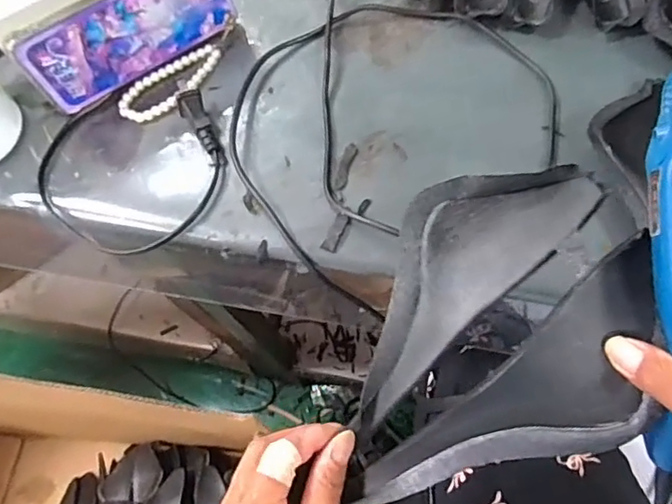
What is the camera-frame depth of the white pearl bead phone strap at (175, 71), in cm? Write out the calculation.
Edge pixels: (118, 114), (221, 54)
Real size across the view ≈ 10.0 cm
Size in pixels = sqrt((221 - 118)^2 + (114 - 54)^2) = 119 px
Focal length ≈ 580 px
Depth = focal length * real size / size in pixels = 580 * 10.0 / 119 = 48.7 cm
